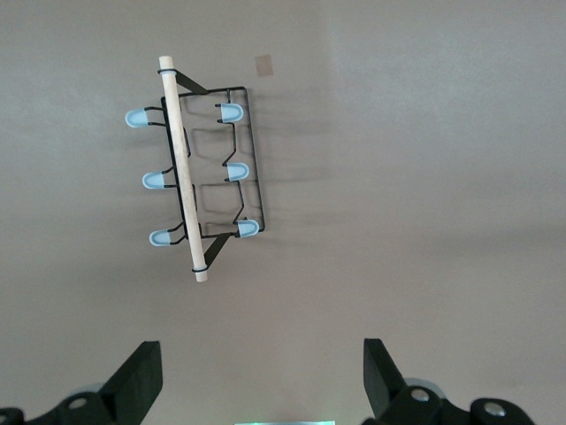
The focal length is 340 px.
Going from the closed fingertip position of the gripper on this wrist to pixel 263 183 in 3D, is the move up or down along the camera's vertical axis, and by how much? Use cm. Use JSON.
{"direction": "up", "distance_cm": 11.5}

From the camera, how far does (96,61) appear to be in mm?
515

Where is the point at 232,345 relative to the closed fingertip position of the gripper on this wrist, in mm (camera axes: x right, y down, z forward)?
(-87, 171, 453)

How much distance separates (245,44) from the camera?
50.9 cm

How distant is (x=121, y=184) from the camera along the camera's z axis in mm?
555

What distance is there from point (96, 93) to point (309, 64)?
0.329 m

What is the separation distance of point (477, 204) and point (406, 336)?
25.9 centimetres

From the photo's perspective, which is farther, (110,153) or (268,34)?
(110,153)

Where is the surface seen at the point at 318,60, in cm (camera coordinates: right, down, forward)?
(5.0, -23.4, 51.4)

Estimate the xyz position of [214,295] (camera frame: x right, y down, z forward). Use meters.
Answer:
(-0.124, 0.137, 0.596)

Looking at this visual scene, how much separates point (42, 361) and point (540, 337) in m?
0.907

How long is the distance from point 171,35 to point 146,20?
0.041 metres

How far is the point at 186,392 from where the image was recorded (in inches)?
25.16

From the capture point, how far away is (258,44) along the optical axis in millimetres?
509

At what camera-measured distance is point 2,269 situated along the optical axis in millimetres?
587

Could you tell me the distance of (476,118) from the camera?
0.530 metres

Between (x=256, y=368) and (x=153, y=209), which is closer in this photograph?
(x=153, y=209)

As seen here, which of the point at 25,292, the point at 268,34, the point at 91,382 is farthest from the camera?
the point at 91,382

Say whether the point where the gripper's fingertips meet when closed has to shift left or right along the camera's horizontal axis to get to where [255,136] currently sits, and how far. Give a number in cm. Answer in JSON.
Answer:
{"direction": "left", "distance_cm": 3.8}

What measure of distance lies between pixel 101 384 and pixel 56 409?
2.151ft

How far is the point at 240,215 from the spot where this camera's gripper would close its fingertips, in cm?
41.2

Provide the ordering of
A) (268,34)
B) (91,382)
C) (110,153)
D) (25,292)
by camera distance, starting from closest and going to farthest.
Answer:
(268,34) < (110,153) < (25,292) < (91,382)

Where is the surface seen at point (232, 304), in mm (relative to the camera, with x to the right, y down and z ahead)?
(-94, 153, 599)

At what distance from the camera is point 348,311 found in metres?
0.602

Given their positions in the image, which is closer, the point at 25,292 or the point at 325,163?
the point at 325,163

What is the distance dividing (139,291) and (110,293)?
2.05 inches

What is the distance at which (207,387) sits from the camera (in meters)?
0.636
